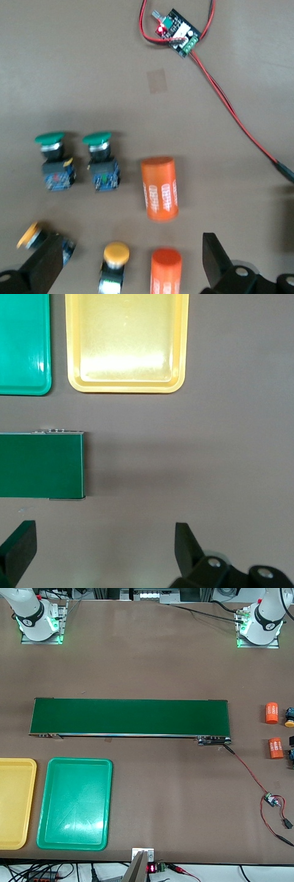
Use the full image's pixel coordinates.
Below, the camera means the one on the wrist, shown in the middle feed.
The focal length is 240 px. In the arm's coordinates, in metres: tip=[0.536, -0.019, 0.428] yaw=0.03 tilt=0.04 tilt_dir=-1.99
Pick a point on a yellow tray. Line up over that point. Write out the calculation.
Yellow tray: pixel (125, 386)
Going straight down, the gripper lands at: (120, 439)
Offset right in the picture ≈ 0.013 m
Offset up in the picture ≈ 0.128 m
Picture right, in the arm's axes = (cos(yaw), sin(yaw)) = (cos(0.03), sin(0.03)) = (1.000, 0.030)
Picture up, in the arm's axes = (-sin(yaw), cos(yaw)) = (-0.030, 1.000)
Move = offset right × picture right + offset up × picture up = 0.013 × (1.000, 0.030) + 0.128 × (-0.030, 1.000) = (0.009, 0.128) m
Goal = tip + move = (0.536, -0.019) + (0.009, 0.128) = (0.545, 0.109) m
Distance to move = √(0.009² + 0.128²) = 0.128 m
Lined up before moving (within 0.02 m)? 0.128 ≥ 0.02, so no
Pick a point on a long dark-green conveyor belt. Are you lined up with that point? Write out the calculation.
Long dark-green conveyor belt: pixel (5, 465)
Going straight down, the gripper lands at: (120, 439)
Offset right in the picture ≈ -0.258 m
Offset up in the picture ≈ -0.047 m
Picture right, in the arm's axes = (cos(yaw), sin(yaw)) = (cos(0.03), sin(0.03)) = (1.000, 0.030)
Picture up, in the arm's axes = (-sin(yaw), cos(yaw)) = (-0.030, 1.000)
Move = offset right × picture right + offset up × picture up = -0.258 × (1.000, 0.030) + (-0.047) × (-0.030, 1.000) = (-0.257, -0.055) m
Goal = tip + move = (0.536, -0.019) + (-0.257, -0.055) = (0.279, -0.074) m
Distance to move = √((-0.257)² + (-0.055)²) = 0.263 m
Lined up (within 0.02 m)? 0.263 ≥ 0.02, so no
